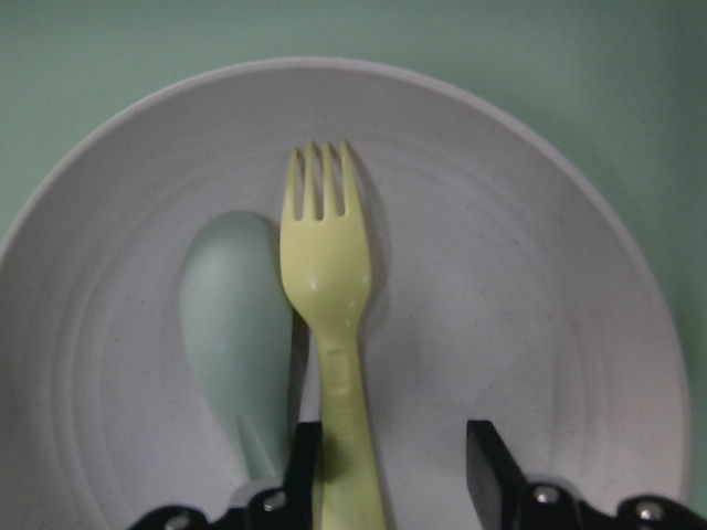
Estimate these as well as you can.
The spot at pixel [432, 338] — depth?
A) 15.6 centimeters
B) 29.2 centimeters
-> A
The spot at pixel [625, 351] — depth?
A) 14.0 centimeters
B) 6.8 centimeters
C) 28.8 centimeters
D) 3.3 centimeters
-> A
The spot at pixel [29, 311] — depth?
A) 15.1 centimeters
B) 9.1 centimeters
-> A
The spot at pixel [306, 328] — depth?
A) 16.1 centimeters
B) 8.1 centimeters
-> A
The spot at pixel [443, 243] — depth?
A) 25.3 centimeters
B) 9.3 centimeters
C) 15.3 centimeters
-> C
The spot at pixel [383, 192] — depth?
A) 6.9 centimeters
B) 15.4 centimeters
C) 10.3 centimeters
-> B
